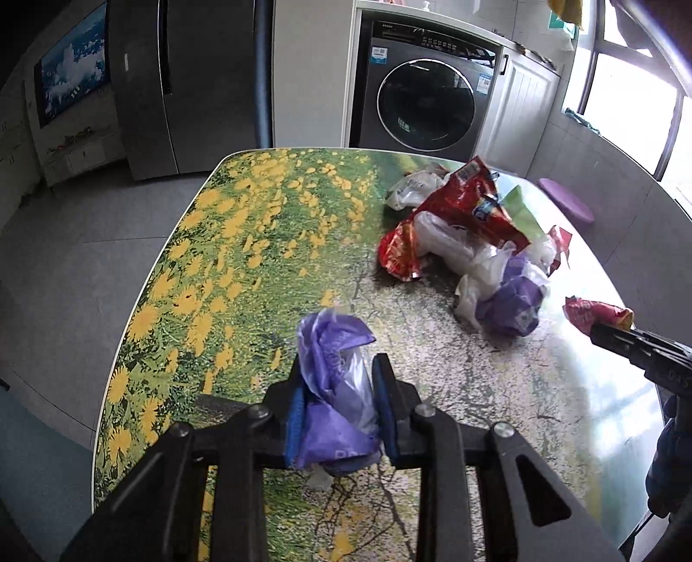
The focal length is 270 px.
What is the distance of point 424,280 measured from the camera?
21.1cm

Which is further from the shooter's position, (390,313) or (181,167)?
(181,167)

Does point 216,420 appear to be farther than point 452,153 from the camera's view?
No

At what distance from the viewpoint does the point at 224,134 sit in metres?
1.030

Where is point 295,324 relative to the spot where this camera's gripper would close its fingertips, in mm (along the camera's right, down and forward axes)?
(-31, -13, 47)

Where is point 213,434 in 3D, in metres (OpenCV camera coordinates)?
(-0.038, 0.043, 0.064)

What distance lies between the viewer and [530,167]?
45.29 inches

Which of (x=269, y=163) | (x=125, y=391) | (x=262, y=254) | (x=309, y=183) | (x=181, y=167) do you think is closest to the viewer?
(x=125, y=391)

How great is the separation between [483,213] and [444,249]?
1.66 inches

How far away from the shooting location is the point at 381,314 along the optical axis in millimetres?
187

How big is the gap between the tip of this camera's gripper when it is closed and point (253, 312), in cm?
8.3

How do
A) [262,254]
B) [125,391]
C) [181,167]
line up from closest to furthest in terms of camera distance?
[125,391] < [262,254] < [181,167]

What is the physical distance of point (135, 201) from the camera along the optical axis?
111.3 centimetres

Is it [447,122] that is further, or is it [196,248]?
[447,122]

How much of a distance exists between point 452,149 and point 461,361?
1312 mm

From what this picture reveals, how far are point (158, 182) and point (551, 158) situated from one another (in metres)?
2.267

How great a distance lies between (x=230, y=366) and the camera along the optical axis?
15.4cm

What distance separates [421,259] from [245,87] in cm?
117.3

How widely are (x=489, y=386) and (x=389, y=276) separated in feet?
0.379

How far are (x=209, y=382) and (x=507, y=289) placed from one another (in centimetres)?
20.9

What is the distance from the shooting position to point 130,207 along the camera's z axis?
107.4 centimetres

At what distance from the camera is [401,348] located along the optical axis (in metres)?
0.171

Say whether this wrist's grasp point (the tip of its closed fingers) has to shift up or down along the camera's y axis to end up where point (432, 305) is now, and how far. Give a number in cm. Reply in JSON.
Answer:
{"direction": "up", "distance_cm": 2.4}

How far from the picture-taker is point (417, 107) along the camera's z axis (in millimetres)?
971

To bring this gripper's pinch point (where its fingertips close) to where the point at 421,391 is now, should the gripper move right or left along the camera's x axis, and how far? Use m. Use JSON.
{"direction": "right", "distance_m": 0.049}

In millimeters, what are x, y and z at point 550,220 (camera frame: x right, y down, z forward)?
(330, -113, 315)

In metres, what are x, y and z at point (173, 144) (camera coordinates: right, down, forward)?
(-0.900, -0.787, 1.044)
